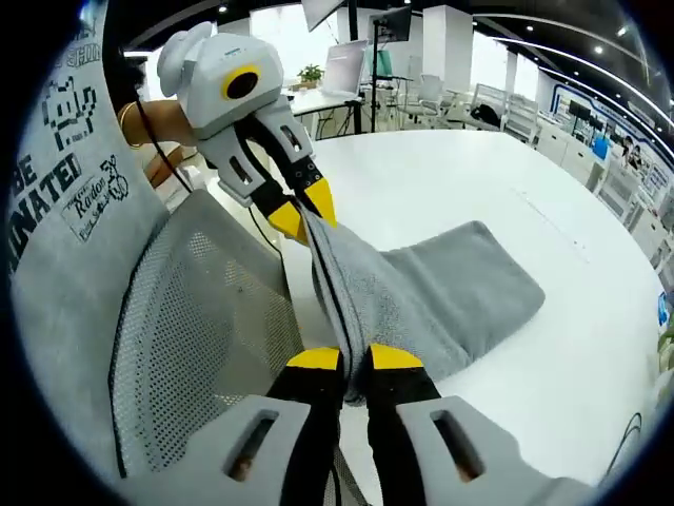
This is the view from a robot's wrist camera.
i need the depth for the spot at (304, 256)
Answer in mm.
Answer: Its depth is about 329 millimeters.
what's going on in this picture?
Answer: two grippers with yellow tips are holding up the edge of a grey cloth over a white table in a bright office, with a person on the left working one of them.
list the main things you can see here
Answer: two grippers, grey cloth, white table, mesh basket, person, office furniture
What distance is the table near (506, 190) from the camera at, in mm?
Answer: Maybe 451 millimeters.
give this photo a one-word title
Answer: folding
